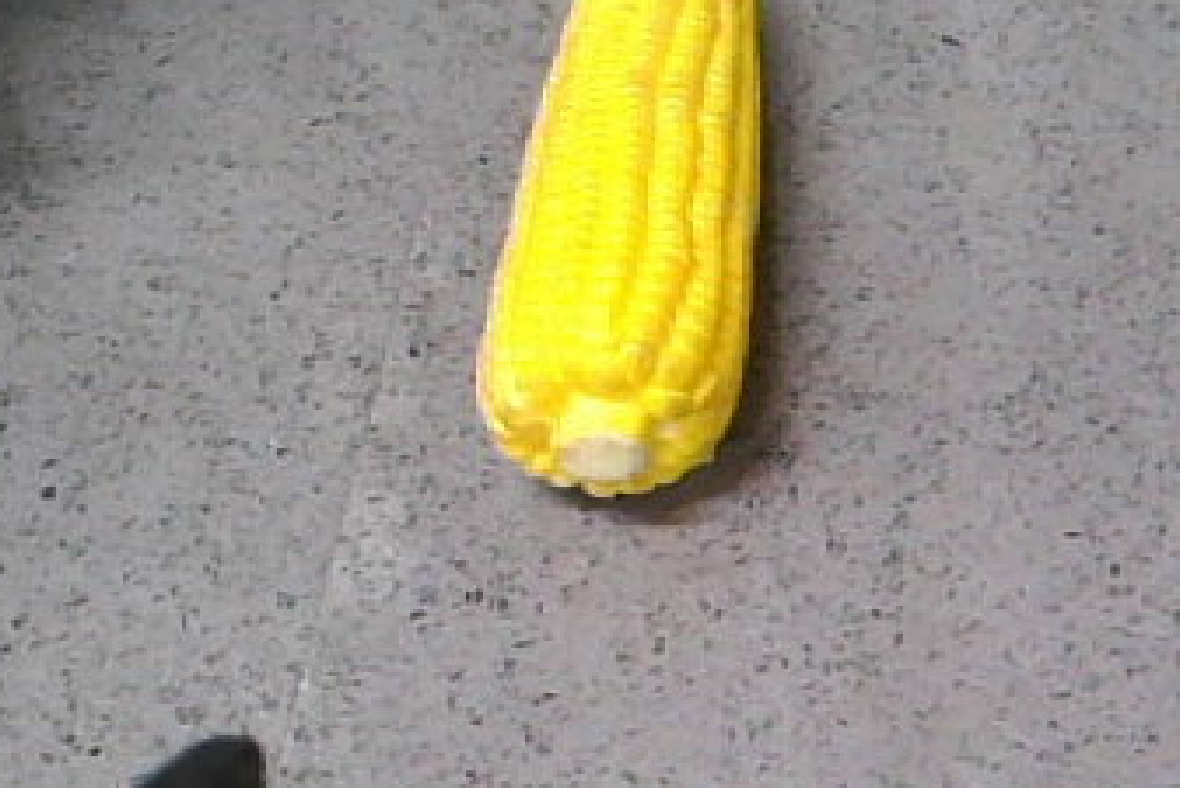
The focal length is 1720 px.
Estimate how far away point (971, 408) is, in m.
0.353
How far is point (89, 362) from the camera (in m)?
0.374
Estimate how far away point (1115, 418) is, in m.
0.349
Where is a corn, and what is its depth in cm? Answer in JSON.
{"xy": [611, 365], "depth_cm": 31.0}
